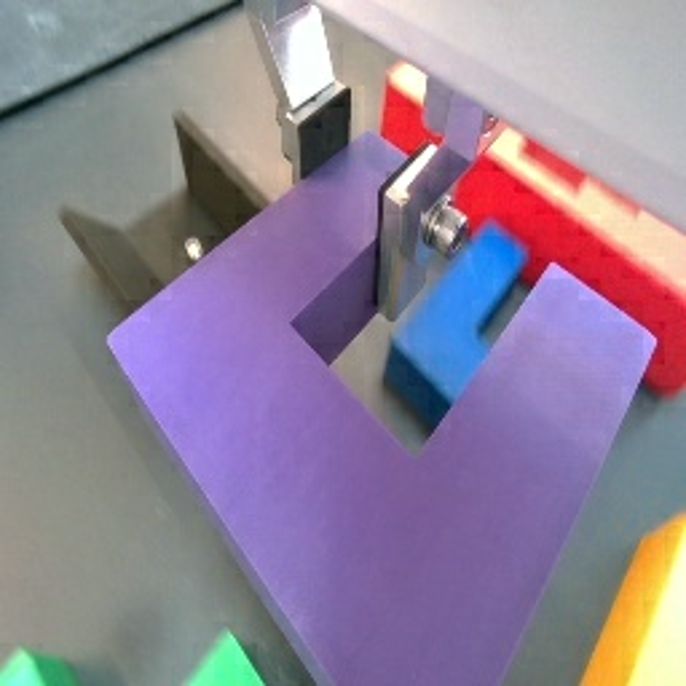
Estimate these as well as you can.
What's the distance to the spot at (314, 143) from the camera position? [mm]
142 mm
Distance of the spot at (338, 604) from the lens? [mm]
79 mm
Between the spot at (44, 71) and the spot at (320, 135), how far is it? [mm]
317 mm
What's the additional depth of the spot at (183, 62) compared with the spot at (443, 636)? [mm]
300 mm
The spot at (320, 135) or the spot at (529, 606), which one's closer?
the spot at (529, 606)
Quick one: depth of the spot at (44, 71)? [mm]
333 mm
